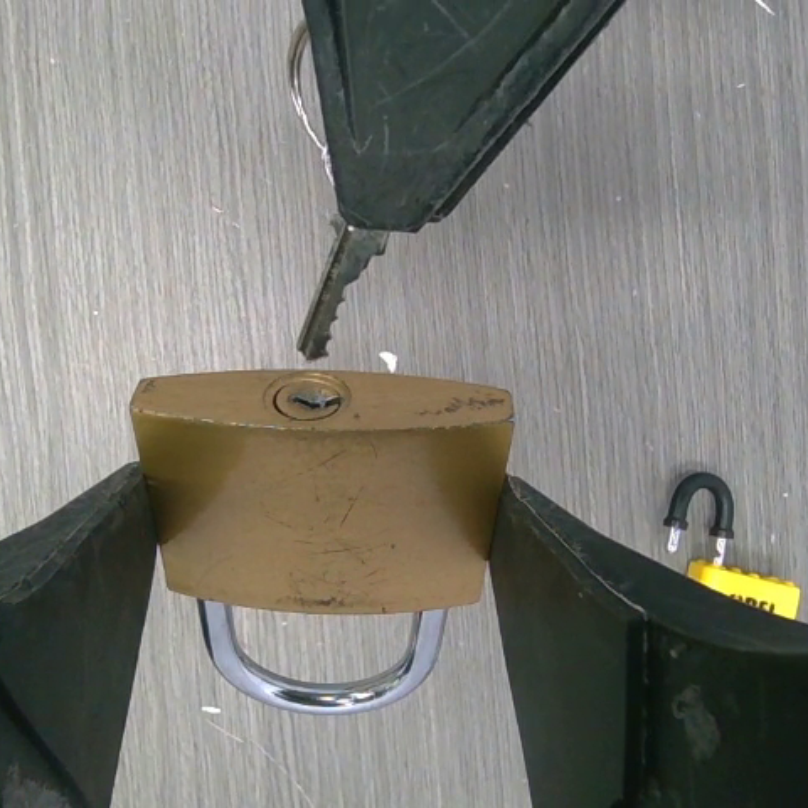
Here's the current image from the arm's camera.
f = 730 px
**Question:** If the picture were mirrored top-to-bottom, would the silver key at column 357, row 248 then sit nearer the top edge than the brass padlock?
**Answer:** no

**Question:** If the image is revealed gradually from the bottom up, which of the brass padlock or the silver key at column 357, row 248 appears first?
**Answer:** the brass padlock

